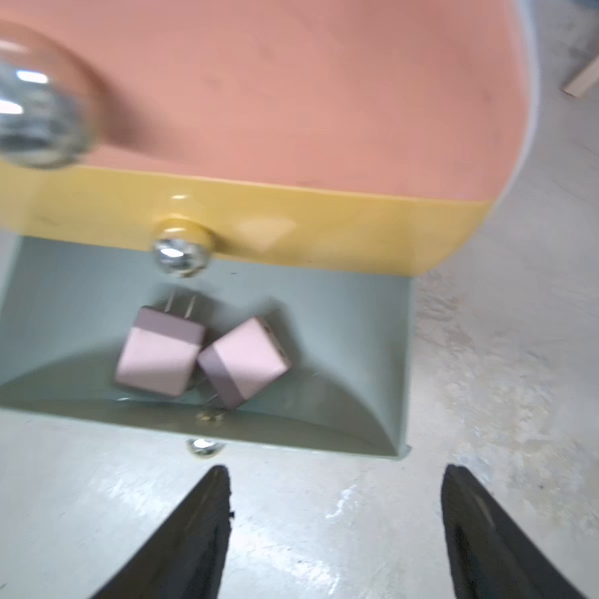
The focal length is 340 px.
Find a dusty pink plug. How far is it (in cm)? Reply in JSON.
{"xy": [245, 358], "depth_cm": 22.0}
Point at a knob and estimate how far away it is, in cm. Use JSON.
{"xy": [19, 92], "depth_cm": 6.8}
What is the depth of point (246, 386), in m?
0.218
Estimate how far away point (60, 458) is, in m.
0.251
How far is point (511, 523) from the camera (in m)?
0.072
